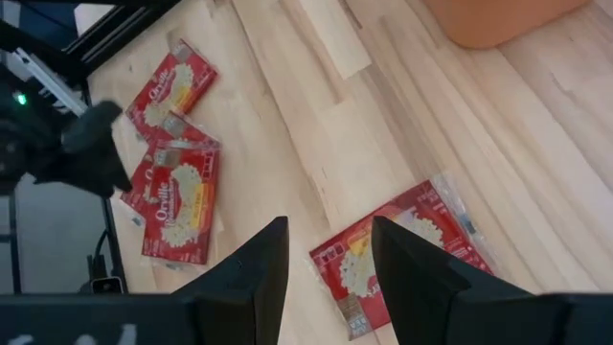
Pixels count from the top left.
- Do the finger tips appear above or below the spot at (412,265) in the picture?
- In the picture, the finger tips are above the spot at (412,265).
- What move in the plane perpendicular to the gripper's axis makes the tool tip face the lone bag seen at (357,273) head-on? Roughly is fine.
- Move 49 mm right and 173 mm down to align with the lone bag seen at (357,273).
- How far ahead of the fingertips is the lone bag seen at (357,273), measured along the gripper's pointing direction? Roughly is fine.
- Close to 193 mm.
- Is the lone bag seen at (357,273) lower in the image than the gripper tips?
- Yes.
